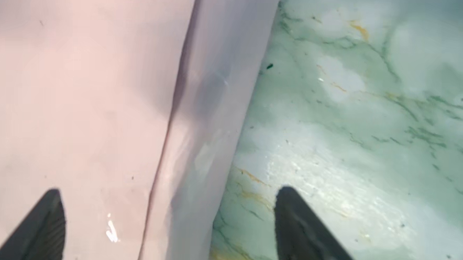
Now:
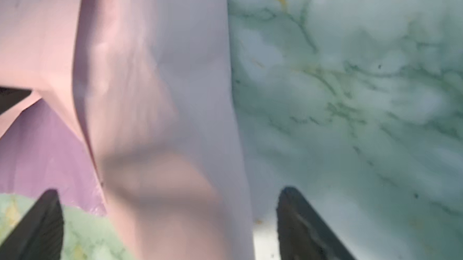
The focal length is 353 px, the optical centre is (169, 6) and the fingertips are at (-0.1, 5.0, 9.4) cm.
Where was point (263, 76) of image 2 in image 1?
[344, 99]
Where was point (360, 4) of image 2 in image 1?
[445, 41]
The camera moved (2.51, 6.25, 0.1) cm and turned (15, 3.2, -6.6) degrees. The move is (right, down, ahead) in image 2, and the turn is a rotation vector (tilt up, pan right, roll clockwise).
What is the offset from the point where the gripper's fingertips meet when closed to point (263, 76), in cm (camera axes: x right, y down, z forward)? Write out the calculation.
In image 1: (344, 99)
Lens distortion: small
Corrected for the turn = (344, 99) rotated by (-15, -3.2, 6.6) degrees = (321, 225)
Disparity in y = 225 - 76 = 149 px
Pixels from centre = 225 - 6 = 219 px
Depth = (focal length * move down - pixels from centre * move ahead) / disparity = (353 * 6.25 - 219 * 0.1) / 149 = (2206.25 - 21.9) / 149 = 2184.35 / 149 = 14.7 cm
Right of the camera = (x - centre x) * depth / focal length = (263 - 169) * 14.7 / 353 = 3.9 cm
Down from the camera = (y - centre y) * depth / focal length = (76 - 6) * 14.7 / 353 = 2.9 cm
From the fingertips = (right, down, depth) - fingertips = (3.9, 2.9, 14.7) - (-0.1, 5.0, 9.4) = (4.0, -2.1, 5.3) cm
Would the fingertips close on that exact spot? no
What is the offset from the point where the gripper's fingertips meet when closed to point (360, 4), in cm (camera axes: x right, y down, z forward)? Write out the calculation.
In image 1: (445, 41)
Lens distortion: small
Corrected for the turn = (445, 41) rotated by (-15, -3.2, 6.6) degrees = (422, 168)
Disparity in y = 168 - 4 = 164 px
Pixels from centre = 168 - 6 = 162 px
Depth = (focal length * move down - pixels from centre * move ahead) / disparity = (353 * 6.25 - 162 * 0.1) / 164 = (2206.25 - 16.2) / 164 = 2190.05 / 164 = 13.4 cm
Right of the camera = (x - centre x) * depth / focal length = (360 - 169) * 13.4 / 353 = 7.3 cm
Down from the camera = (y - centre y) * depth / focal length = (4 - 6) * 13.4 / 353 = -0.1 cm
From the fingertips = (right, down, depth) - fingertips = (7.3, -0.1, 13.4) - (-0.1, 5.0, 9.4) = (7.4, -5.1, 4.0) cm
Would the fingertips close on that exact spot? no
